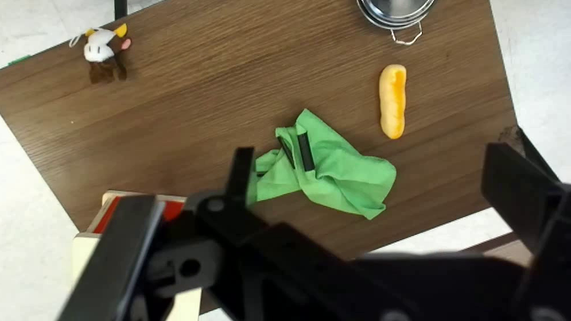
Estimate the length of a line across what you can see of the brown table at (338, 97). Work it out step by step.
True span ≈ 61.8 cm
Opposite edges: (65, 211), (496, 33)
Span in pixels = √((496 - 65)² + (211 - 33)²) = 466 px
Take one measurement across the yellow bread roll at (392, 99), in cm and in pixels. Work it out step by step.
True span ≈ 9.8 cm
Opposite edges: (392, 64), (392, 139)
Span in pixels = 139 - 64 = 75 px
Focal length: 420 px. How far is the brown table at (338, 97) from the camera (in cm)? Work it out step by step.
Distance = focal length × true span / span in pixels = 420 × 61.8 / 466 = 55.7 cm
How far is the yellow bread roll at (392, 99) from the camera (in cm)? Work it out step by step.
Distance = focal length × true span / span in pixels = 420 × 9.8 / 75 = 54.9 cm
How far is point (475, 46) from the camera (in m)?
0.527
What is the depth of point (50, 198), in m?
1.329
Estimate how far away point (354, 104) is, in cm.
54.7
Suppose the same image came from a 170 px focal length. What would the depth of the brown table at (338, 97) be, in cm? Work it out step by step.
Distance = focal length × true span / span in pixels = 170 × 61.8 / 466 = 22.5 cm
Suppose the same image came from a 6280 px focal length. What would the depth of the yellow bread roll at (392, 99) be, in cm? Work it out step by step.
Distance = focal length × true span / span in pixels = 6280 × 9.8 / 75 = 820.6 cm
